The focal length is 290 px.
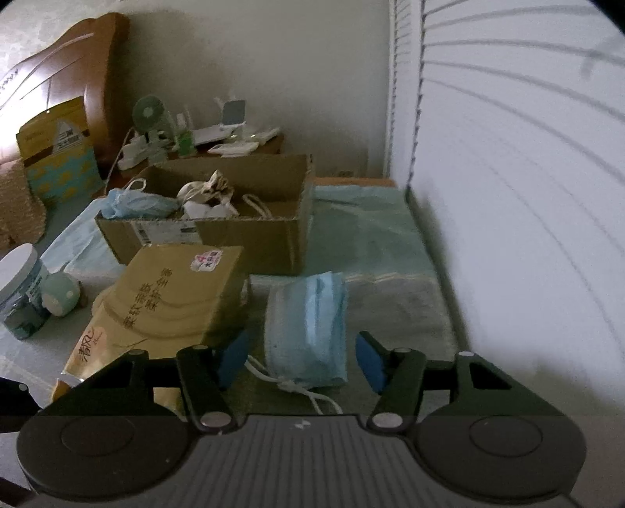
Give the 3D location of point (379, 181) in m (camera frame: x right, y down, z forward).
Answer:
(0.115, -0.132, 0.424)

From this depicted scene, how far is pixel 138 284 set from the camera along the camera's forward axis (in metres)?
0.18

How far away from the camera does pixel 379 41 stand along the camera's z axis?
63.8cm

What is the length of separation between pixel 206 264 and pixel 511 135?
233 millimetres

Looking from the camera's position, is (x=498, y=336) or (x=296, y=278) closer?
(x=498, y=336)

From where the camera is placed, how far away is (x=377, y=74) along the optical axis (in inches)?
27.95

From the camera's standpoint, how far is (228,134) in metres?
0.77

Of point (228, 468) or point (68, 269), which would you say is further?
point (68, 269)

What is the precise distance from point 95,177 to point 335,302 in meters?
0.95

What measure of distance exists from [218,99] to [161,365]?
944 mm

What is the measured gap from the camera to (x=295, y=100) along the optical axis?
811 millimetres

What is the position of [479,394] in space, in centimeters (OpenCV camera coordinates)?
(4.6, 3.3, 6.2)

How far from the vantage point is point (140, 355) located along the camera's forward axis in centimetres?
8.6

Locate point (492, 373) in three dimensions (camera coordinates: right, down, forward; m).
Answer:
(0.059, 0.033, 0.073)

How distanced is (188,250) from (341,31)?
2.743 ft

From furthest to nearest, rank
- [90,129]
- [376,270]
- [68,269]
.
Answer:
[90,129] → [68,269] → [376,270]

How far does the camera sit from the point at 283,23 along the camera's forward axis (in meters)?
0.65

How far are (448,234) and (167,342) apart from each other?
0.27 meters

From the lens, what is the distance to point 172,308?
16.8cm

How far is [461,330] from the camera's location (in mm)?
231

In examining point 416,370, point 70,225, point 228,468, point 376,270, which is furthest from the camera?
point 70,225

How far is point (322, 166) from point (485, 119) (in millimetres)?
814

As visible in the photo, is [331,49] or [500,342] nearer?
[500,342]
